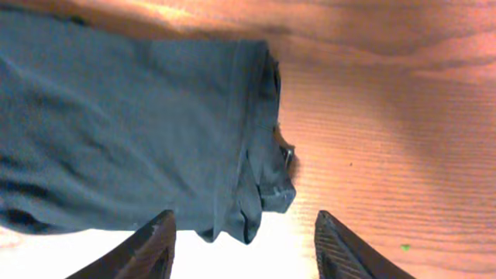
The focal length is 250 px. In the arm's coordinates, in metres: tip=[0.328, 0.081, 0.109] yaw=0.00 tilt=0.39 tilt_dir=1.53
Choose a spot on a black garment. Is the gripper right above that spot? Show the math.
Black garment: at (138, 120)
Where the gripper would land: (244, 179)
Error right in the picture ~ -0.071 m
Error up in the picture ~ 0.044 m
Picture right, in the arm's axes = (cos(yaw), sin(yaw)) = (cos(0.00), sin(0.00)) = (1.000, 0.000)
Picture up, in the arm's axes = (-sin(yaw), cos(yaw)) = (0.000, 1.000)
Move = error right * picture right + error up * picture up = -0.071 * (1.000, 0.000) + 0.044 * (0.000, 1.000) = (-0.071, 0.044) m
Goal = tip + move = (0.328, 0.081) + (-0.071, 0.044) = (0.257, 0.125) m
Length of the move = sqrt((-0.071)**2 + 0.044**2) = 0.084 m
Lined up (within 0.02 m)? 0.084 >= 0.02, so no
